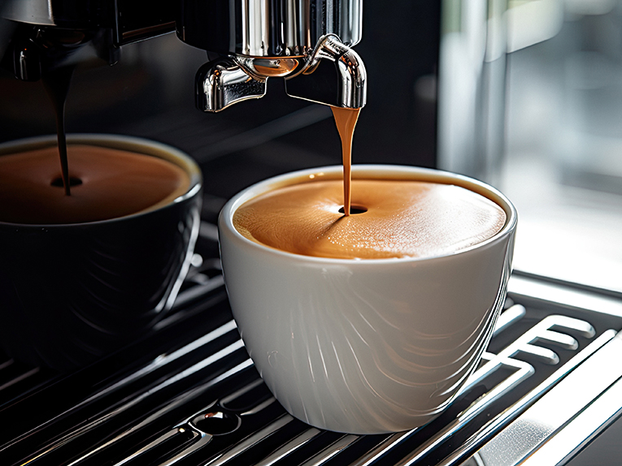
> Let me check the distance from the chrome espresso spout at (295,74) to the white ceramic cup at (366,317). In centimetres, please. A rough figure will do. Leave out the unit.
7
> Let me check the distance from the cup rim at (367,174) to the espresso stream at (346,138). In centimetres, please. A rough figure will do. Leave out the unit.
3
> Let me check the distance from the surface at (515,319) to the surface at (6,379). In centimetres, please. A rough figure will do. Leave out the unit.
16
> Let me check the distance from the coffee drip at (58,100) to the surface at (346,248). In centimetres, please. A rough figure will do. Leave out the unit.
10
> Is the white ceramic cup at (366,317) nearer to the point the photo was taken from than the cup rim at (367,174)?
Yes.
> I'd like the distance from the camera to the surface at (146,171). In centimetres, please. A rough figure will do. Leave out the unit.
40
